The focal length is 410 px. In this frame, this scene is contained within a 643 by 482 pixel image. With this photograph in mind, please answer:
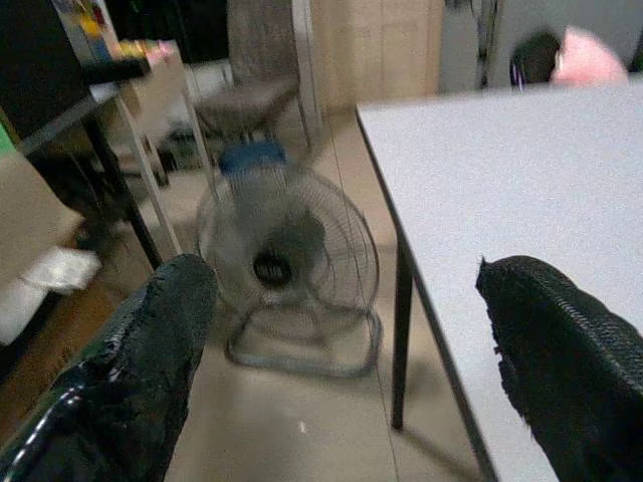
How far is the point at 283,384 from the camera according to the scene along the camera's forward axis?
97.8cm

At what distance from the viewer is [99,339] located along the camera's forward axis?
64 mm

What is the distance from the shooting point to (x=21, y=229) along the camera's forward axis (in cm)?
50.0

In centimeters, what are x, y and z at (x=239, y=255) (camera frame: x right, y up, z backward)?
(-18.2, -4.0, -91.3)

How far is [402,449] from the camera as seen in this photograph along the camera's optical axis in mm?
831

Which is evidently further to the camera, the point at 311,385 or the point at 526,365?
the point at 311,385

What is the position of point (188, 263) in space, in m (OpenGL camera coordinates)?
(-0.029, -0.006, -0.090)

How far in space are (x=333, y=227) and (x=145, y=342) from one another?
0.778 metres

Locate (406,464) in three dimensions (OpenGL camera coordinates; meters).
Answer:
(0.168, -0.449, -0.810)

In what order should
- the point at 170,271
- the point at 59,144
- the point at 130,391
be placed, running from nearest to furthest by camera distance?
1. the point at 130,391
2. the point at 170,271
3. the point at 59,144

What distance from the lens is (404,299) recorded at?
2.068 feet

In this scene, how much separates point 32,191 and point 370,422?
747 millimetres

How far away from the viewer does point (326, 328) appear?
1.037 meters

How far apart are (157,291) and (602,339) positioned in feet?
0.244

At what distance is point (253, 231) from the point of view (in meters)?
0.901

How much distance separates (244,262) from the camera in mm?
905

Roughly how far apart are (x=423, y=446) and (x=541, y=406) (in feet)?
2.830

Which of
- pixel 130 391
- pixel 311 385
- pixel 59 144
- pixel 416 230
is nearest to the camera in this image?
pixel 130 391

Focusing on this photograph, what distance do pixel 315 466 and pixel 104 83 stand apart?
0.889m

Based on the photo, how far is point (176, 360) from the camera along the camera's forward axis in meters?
0.074

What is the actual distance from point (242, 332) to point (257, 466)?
370 mm

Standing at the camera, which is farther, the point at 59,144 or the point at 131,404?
the point at 59,144

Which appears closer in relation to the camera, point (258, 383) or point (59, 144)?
point (59, 144)
